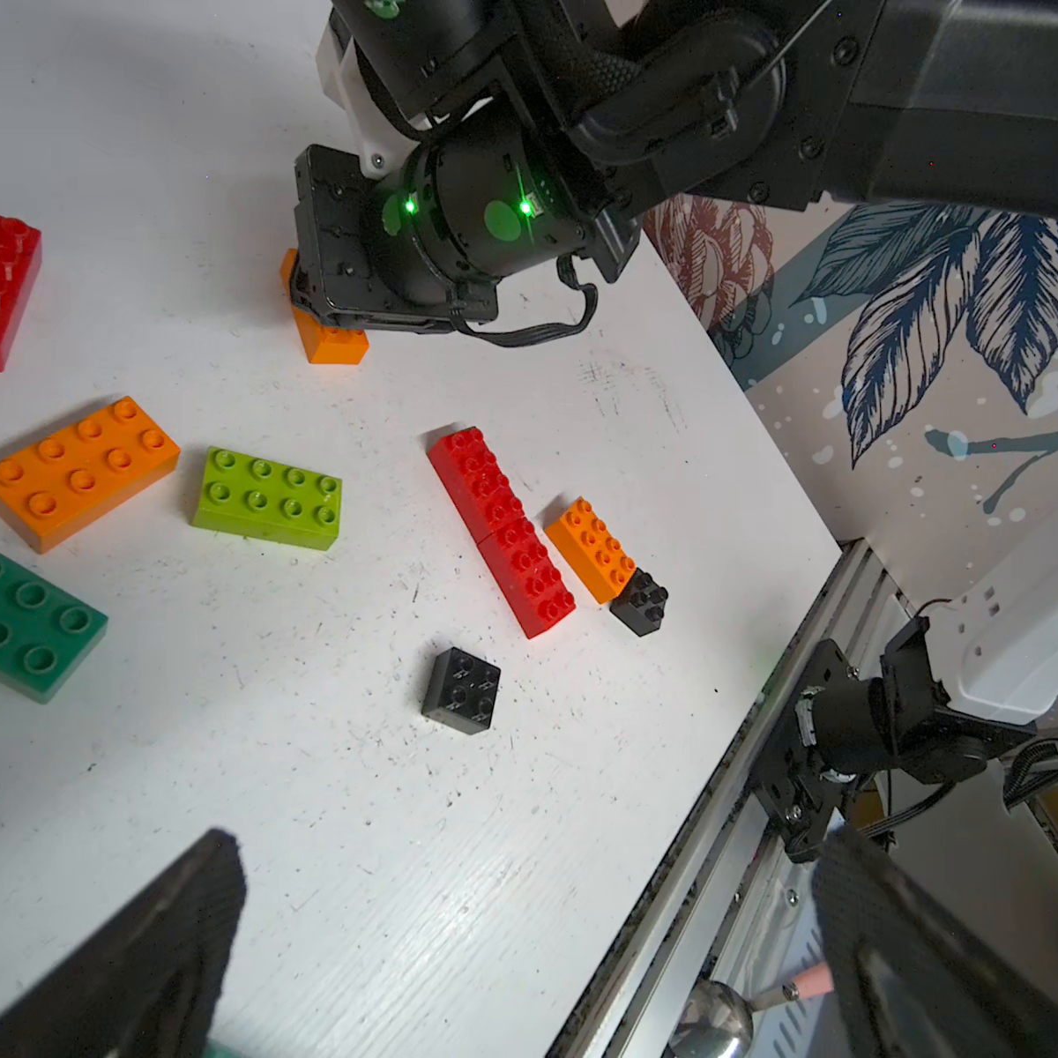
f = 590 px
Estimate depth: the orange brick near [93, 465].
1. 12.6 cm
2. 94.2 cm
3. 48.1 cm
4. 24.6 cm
4. 24.6 cm
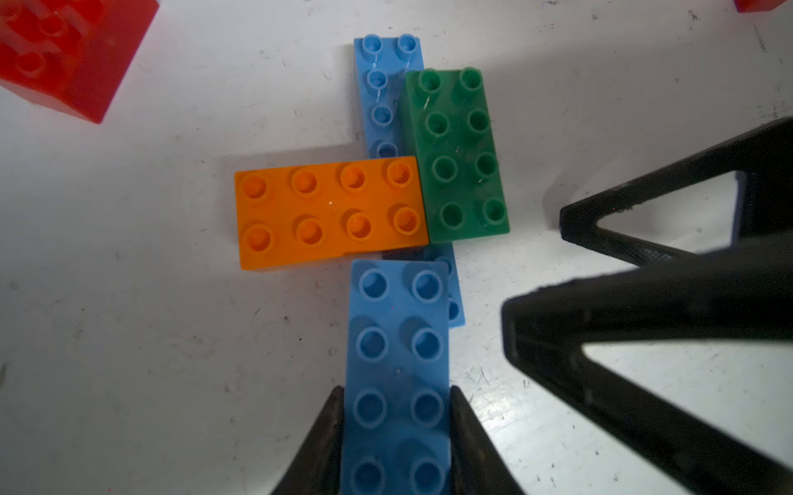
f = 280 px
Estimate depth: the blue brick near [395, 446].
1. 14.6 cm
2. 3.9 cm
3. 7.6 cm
3. 7.6 cm
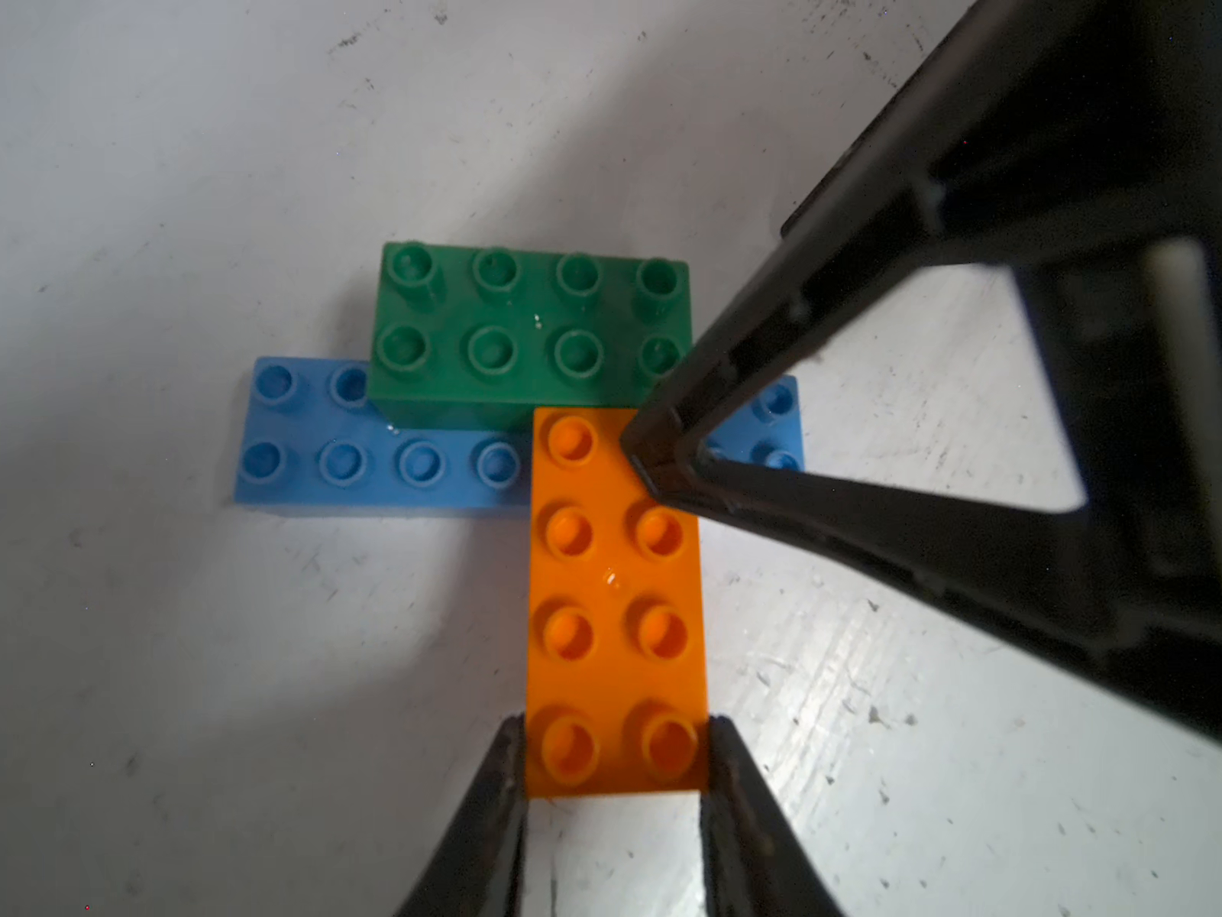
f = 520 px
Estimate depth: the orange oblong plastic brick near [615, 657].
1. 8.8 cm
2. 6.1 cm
1. 8.8 cm
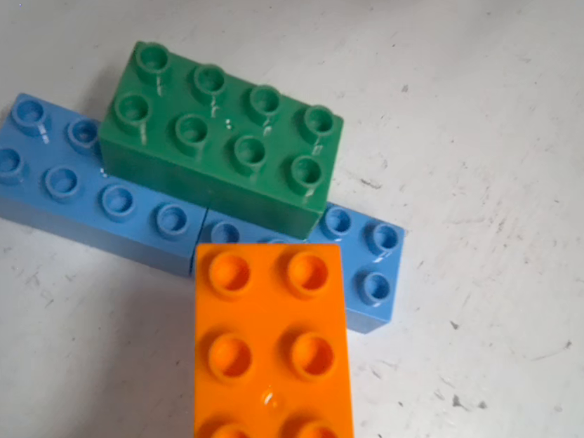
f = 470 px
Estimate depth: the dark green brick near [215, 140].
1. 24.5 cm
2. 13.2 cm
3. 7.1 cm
2. 13.2 cm
